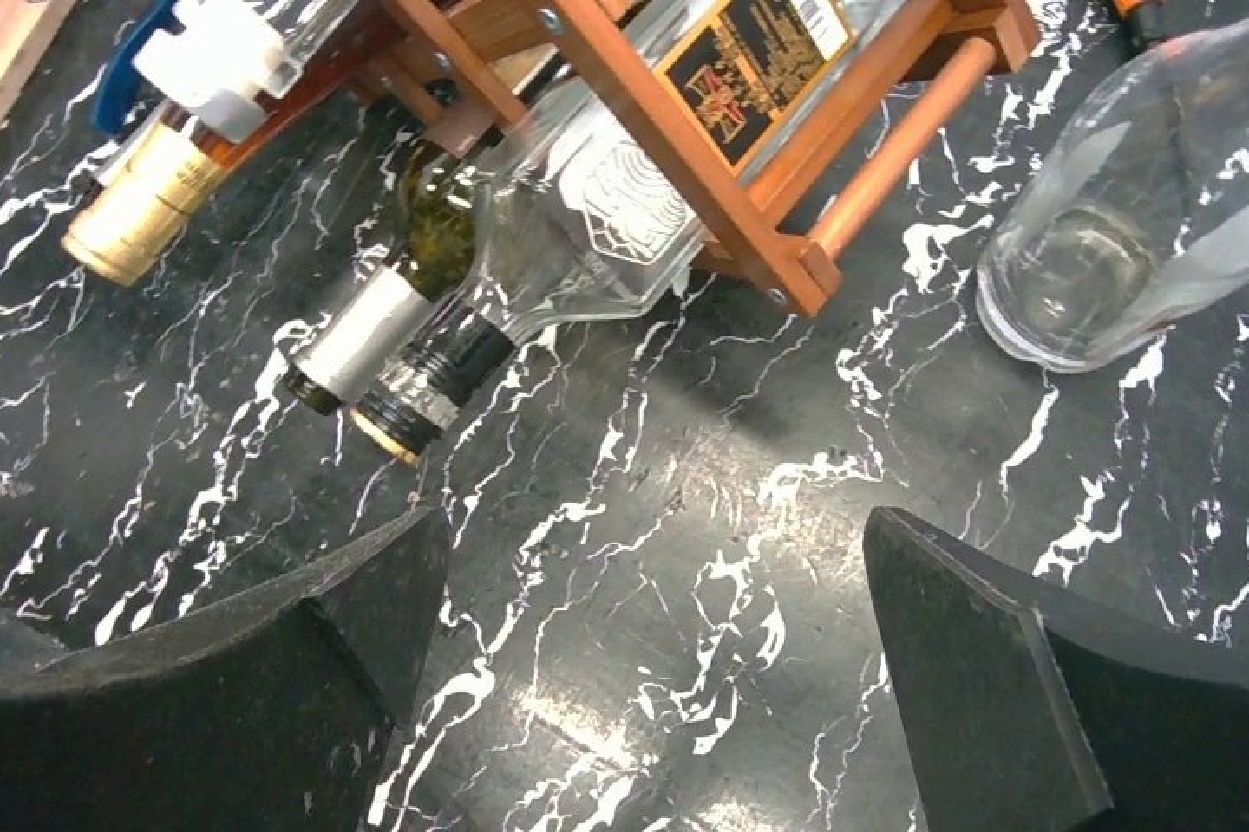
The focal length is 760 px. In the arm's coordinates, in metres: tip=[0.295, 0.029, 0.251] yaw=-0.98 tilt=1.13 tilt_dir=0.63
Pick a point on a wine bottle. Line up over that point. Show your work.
Wine bottle: at (1203, 165)
Going straight down, the gripper lands at: (698, 579)
Gap right in the picture ≈ 0.170 m
Gap up in the picture ≈ 0.119 m
Picture right, in the arm's axes = (cos(yaw), sin(yaw)) = (cos(-0.98), sin(-0.98)) = (0.557, -0.830)
Picture up, in the arm's axes = (-sin(yaw), cos(yaw)) = (0.830, 0.557)
Move = gap right × picture right + gap up × picture up = 0.170 × (0.557, -0.830) + 0.119 × (0.830, 0.557) = (0.193, -0.075) m
Goal = tip + move = (0.295, 0.029) + (0.193, -0.075) = (0.488, -0.046) m
Length of the move = √(0.193² + (-0.075)²) = 0.207 m
Lined up before moving (within 0.02 m)? 0.207 ≥ 0.02, so no
